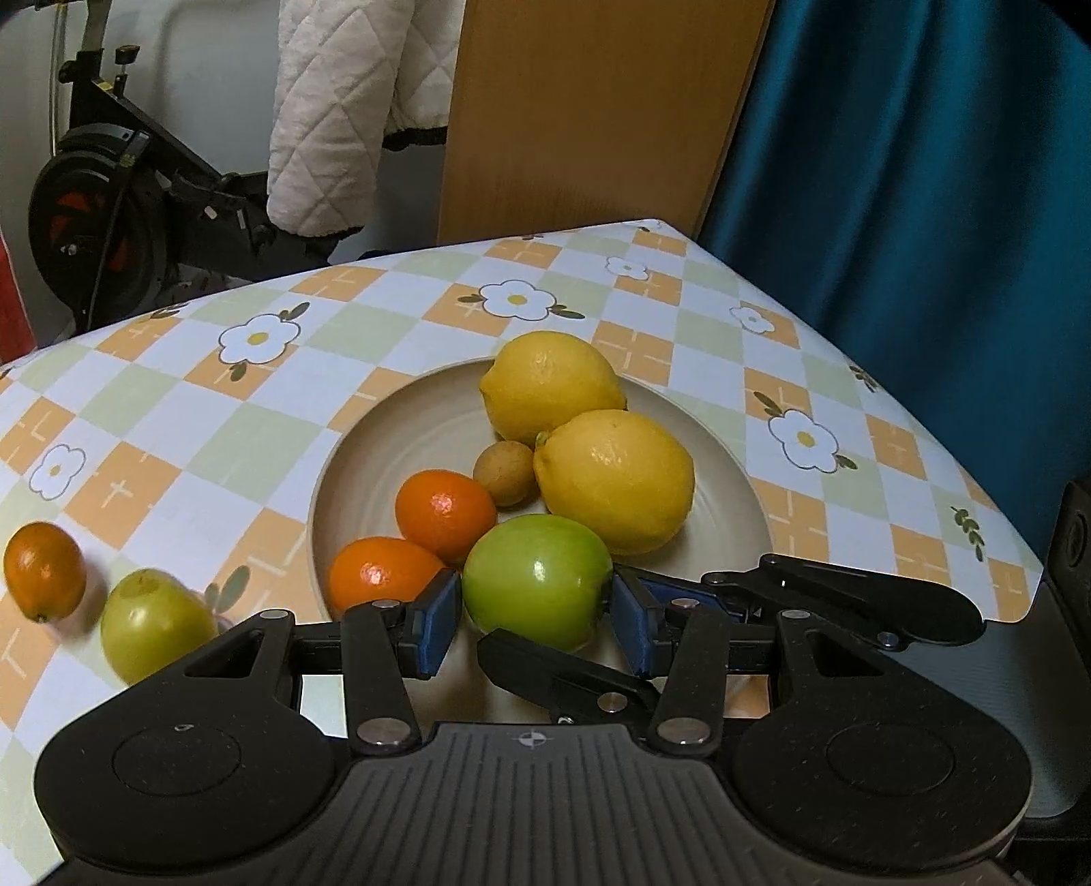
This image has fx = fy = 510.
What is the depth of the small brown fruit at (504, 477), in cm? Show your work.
True size ≈ 2.8 cm
Endpoints: (500, 441), (509, 508)
Size in the image = sqrt((509 - 500)^2 + (508 - 441)^2) = 68 px
Depth = focal length * true size / size in the image = 510 * 2.8 / 68 = 21.0 cm
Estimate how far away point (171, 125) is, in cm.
79.0
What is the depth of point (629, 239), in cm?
46.6
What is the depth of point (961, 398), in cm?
36.4
